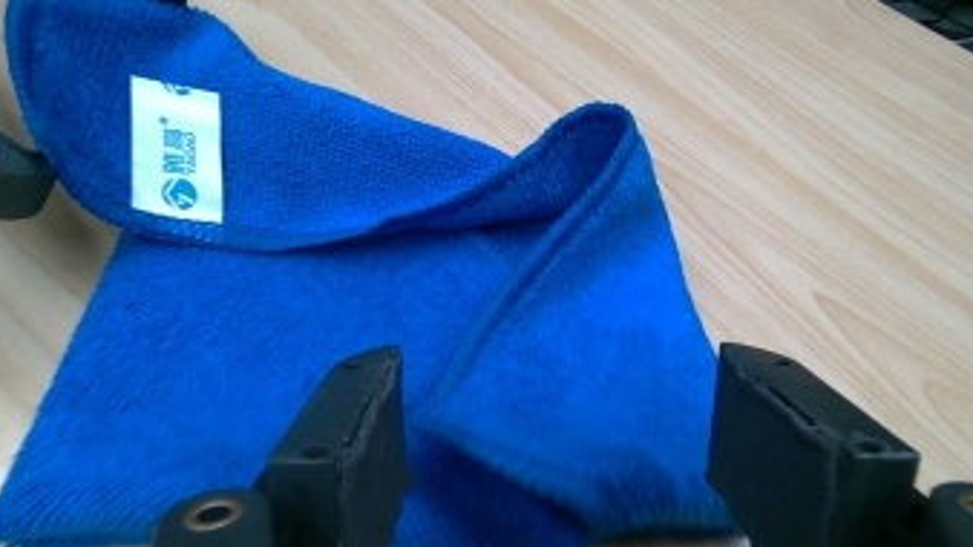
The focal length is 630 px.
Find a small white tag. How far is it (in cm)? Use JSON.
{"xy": [174, 110], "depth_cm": 16.0}
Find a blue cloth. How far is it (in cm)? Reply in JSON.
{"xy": [436, 246], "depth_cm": 17.8}
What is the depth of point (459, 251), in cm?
17.8
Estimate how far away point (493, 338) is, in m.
0.160
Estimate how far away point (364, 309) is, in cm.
16.5
